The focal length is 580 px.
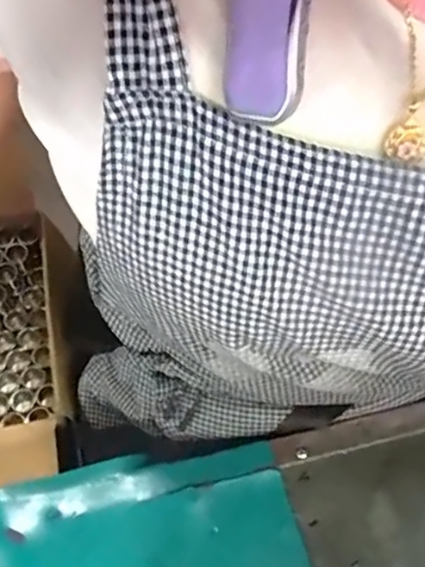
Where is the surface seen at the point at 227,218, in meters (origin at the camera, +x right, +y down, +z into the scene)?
(0.005, -0.025, 0.224)

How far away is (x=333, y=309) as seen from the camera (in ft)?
0.802

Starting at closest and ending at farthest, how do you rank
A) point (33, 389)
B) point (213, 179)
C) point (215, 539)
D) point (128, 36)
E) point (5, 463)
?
point (128, 36), point (213, 179), point (215, 539), point (5, 463), point (33, 389)

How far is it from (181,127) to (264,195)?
0.128 feet

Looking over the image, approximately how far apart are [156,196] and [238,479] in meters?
0.248

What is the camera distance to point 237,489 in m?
0.398

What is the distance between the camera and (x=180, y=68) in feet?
0.666

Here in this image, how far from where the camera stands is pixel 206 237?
0.760ft

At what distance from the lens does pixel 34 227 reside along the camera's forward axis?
622 mm

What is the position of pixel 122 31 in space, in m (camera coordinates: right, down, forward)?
(-0.030, -0.083, 0.195)

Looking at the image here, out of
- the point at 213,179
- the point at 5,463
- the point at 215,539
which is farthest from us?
the point at 5,463

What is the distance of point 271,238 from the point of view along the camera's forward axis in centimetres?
23.0

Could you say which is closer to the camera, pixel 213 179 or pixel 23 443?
pixel 213 179

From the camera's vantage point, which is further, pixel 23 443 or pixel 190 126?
pixel 23 443

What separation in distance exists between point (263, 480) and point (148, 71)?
298mm

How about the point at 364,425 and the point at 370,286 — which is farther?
the point at 364,425

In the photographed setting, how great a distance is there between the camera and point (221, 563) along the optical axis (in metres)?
0.376

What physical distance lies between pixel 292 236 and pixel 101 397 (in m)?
0.325

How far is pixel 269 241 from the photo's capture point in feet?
0.757

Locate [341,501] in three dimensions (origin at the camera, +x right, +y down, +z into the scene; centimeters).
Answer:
(9.0, 15.3, 40.2)

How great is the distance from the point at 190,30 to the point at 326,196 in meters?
0.075

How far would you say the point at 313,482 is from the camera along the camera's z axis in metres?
0.406

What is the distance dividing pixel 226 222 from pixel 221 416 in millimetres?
244
